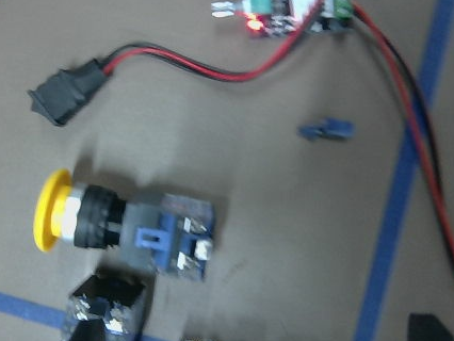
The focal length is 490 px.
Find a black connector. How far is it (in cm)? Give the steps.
Location: (58, 98)
Opposite edges: (40, 112), (101, 70)
Size in the image = √((101 − 40)² + (112 − 70)²) = 74 px
Physical size ≈ 3.6 cm
Distance = focal length × physical size / size in the image = 490 × 3.6 / 74 = 23.8 cm
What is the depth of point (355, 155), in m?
0.244
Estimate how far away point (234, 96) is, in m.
0.247
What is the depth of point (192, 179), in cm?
25.1
